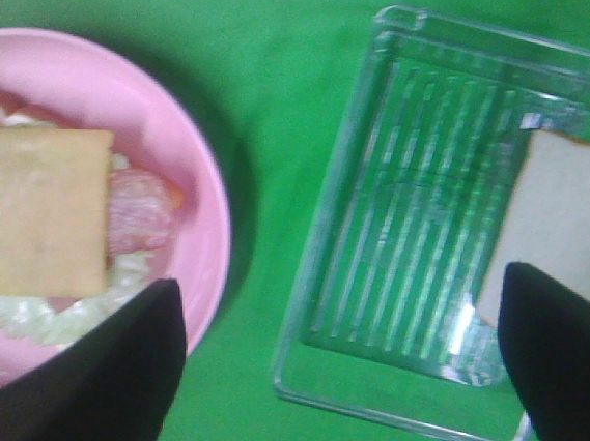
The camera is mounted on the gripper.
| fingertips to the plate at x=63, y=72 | 9.4 in |
